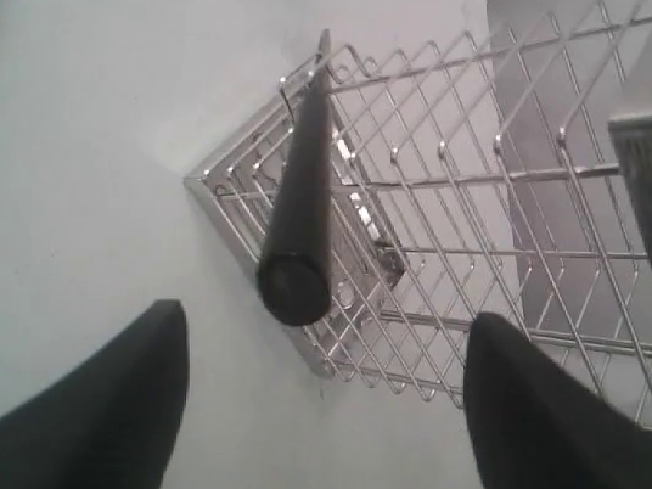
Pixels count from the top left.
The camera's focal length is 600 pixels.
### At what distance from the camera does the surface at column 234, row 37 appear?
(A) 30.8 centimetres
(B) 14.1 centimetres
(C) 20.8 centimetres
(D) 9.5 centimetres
(A) 30.8 centimetres

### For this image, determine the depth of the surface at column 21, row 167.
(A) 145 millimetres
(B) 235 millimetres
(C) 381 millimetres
(B) 235 millimetres

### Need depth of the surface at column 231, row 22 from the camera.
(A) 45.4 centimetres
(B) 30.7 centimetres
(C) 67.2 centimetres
(B) 30.7 centimetres

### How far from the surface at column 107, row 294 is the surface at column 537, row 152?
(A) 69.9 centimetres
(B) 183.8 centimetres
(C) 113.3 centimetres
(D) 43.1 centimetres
(D) 43.1 centimetres

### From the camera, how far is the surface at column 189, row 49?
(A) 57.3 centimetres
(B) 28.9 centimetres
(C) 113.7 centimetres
(B) 28.9 centimetres

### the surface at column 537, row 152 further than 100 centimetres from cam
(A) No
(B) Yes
(A) No

